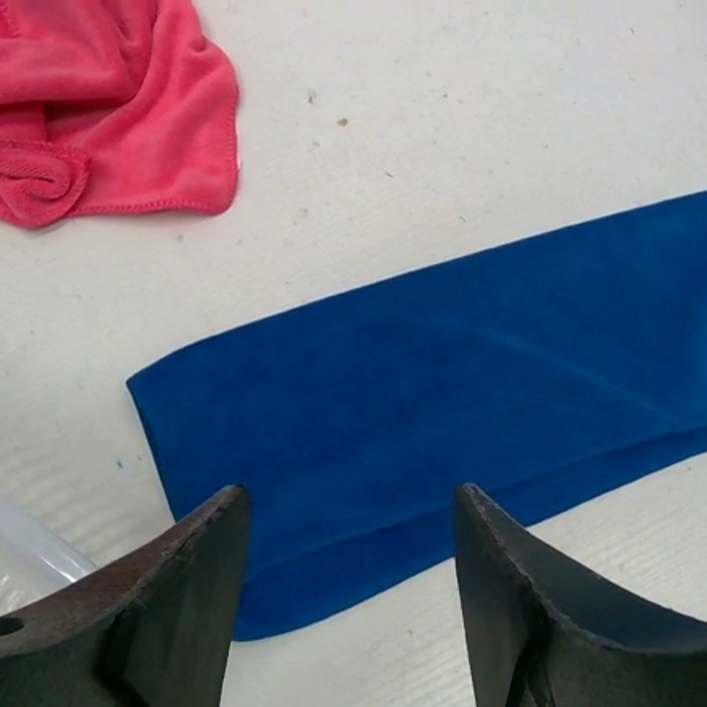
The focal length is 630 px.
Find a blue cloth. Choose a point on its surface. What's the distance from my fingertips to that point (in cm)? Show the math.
Where the fingertips would meet: pixel (351, 492), depth ~ 14.8 cm
Blue cloth: pixel (544, 368), depth ~ 36.0 cm
Ahead = object depth - fingertip depth = 36.0 - 14.8 = 21.2 cm
Right of the fingertips ~ 9.9 cm
Down from the fingertips ~ -3.6 cm
Straight-line distance = sqrt(ahead**2 + right**2 + down**2) = sqrt(21.2**2 + 9.9**2 + (-3.6)**2) = 23.7 cm
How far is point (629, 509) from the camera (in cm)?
34.7
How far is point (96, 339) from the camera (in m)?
0.343
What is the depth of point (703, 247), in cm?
39.4
